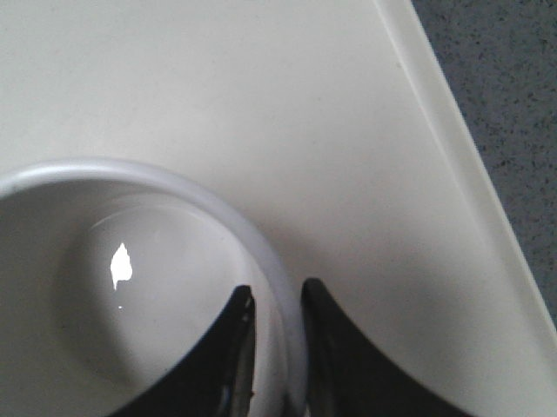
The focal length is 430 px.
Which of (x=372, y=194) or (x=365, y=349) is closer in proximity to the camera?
(x=365, y=349)

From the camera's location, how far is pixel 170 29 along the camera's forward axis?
0.184 m

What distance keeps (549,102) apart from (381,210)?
0.327ft

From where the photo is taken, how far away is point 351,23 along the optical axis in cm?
19.4

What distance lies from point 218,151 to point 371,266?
0.085 metres

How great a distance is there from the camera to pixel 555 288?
207mm

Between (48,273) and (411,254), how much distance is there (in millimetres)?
149

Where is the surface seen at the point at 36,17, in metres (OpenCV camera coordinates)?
(-0.098, -0.074, 0.177)

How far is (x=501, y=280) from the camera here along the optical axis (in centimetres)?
19.9

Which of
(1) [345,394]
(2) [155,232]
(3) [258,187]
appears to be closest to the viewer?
(1) [345,394]

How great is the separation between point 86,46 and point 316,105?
0.100m

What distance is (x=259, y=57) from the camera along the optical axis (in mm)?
189

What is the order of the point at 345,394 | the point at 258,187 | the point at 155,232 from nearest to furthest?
1. the point at 345,394
2. the point at 155,232
3. the point at 258,187

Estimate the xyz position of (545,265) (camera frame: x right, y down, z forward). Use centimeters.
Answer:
(12.8, 3.2, 20.6)

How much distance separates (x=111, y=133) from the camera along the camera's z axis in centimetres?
18.1

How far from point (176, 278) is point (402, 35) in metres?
0.144

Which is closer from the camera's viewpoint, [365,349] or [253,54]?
[365,349]

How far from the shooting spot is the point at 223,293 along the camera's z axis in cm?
17.2

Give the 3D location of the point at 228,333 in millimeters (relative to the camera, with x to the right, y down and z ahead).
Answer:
(-10, 27, 87)

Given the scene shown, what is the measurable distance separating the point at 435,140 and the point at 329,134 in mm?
49

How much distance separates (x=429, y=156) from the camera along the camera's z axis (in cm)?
19.7

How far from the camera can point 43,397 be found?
0.138 m
